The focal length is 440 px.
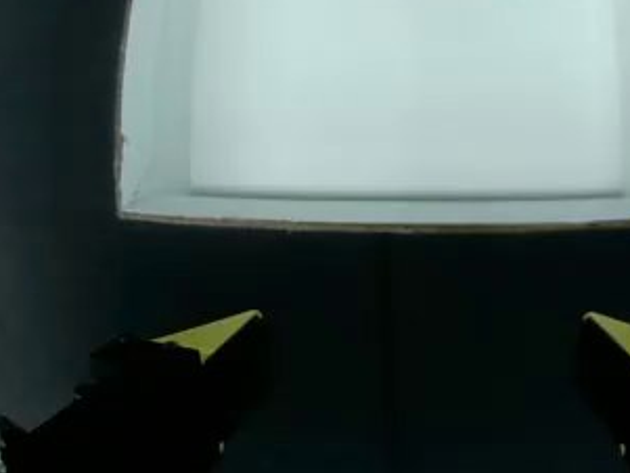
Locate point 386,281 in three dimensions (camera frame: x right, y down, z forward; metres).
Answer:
(0.057, 0.037, 0.361)

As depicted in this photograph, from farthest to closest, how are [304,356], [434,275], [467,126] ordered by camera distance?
[304,356], [434,275], [467,126]

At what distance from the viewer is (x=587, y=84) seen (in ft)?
0.944

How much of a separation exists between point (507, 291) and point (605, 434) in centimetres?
20.0

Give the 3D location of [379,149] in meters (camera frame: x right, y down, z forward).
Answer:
(0.050, -0.068, 0.339)

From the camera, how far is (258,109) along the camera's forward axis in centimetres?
35.9

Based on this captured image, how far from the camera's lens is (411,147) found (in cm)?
33.3

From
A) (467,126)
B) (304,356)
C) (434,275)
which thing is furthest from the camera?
(304,356)

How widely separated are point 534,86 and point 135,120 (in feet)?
1.007

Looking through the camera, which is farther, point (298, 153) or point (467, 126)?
point (298, 153)

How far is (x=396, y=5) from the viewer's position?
31.5 centimetres

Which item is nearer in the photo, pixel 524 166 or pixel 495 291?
pixel 524 166

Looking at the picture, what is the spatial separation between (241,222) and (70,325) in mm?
345

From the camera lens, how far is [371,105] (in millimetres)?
335

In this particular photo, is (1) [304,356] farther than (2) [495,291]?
Yes

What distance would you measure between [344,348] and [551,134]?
0.251m

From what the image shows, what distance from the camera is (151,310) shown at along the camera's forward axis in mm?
427

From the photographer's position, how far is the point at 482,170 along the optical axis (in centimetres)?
32.2

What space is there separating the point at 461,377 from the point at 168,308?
280 millimetres

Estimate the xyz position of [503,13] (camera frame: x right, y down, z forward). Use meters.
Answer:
(0.145, -0.176, 0.294)

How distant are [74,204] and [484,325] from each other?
42.4 centimetres

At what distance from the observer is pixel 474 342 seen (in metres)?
0.353

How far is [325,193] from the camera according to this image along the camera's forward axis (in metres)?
0.357
